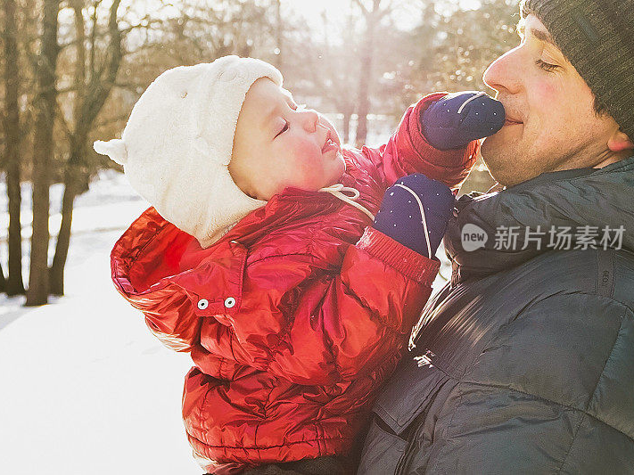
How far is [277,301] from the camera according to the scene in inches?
58.7

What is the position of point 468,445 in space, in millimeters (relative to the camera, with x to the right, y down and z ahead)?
(295, 405, 1179)

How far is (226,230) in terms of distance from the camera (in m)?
1.90

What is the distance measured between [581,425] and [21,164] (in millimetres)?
10682

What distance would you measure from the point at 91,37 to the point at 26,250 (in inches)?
283

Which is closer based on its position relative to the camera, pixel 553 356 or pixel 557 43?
pixel 553 356

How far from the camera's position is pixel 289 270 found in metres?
1.53

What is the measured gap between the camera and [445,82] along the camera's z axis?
7.07 metres

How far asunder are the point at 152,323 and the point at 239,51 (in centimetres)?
901

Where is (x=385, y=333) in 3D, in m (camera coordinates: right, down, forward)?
(0.16, 0.23, 1.43)

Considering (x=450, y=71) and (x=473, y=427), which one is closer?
(x=473, y=427)

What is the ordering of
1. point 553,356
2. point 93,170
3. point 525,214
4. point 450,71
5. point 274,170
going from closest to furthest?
1. point 553,356
2. point 525,214
3. point 274,170
4. point 450,71
5. point 93,170

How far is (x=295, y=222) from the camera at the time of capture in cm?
171

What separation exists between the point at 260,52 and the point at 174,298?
10.3 metres

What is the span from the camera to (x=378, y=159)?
2.24 metres

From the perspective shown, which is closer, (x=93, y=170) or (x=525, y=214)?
(x=525, y=214)

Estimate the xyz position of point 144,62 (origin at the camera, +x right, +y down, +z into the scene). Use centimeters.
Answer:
(-291, -296, 1010)

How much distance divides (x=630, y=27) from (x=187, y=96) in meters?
1.23

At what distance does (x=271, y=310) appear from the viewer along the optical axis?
1.49m

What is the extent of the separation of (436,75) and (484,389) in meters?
7.11

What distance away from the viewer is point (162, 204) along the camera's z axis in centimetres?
191

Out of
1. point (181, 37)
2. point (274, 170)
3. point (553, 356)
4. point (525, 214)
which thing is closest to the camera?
point (553, 356)

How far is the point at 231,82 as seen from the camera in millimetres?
1825
